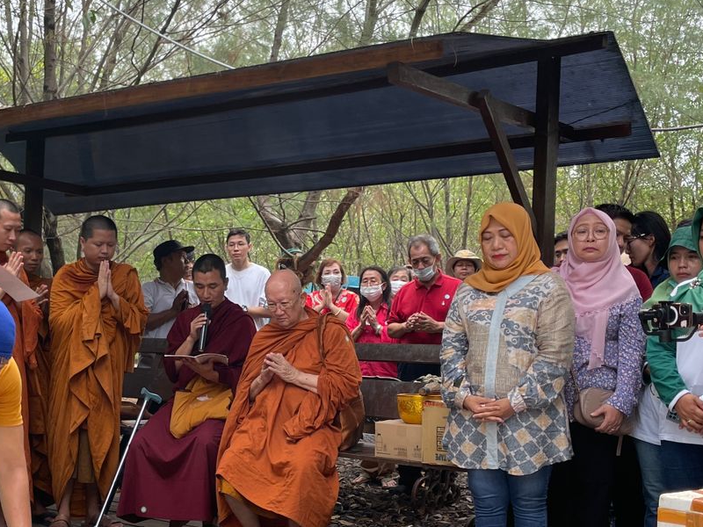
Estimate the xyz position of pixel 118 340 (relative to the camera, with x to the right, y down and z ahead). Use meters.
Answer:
(-1.31, 0.43, 5.62)

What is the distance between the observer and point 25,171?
663cm

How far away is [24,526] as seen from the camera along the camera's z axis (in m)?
2.57

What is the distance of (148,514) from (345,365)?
134 cm

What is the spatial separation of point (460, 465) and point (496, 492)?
6.8 inches

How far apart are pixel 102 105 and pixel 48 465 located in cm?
202

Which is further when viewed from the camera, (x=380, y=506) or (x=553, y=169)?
(x=380, y=506)

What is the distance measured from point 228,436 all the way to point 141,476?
0.63 m

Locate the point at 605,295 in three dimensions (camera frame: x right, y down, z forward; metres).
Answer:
(1.06, 0.14, 4.50)

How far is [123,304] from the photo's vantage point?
560 cm

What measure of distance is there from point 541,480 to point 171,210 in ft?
34.4

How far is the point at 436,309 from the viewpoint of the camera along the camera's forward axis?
6.73 metres

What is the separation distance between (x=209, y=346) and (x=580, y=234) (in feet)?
6.80

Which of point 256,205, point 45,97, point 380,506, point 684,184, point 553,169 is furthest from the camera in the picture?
point 684,184

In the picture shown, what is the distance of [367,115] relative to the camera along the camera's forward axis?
18.2 feet

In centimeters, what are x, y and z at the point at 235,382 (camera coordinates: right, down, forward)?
(-62, 64, 543)

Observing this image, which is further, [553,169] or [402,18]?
[402,18]

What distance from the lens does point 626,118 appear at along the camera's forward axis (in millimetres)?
5570

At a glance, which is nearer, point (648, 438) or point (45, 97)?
point (648, 438)

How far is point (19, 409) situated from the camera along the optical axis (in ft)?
8.74

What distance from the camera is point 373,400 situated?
5.81 metres

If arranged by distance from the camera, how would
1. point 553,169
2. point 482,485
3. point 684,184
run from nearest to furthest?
point 482,485 < point 553,169 < point 684,184

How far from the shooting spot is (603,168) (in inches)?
648
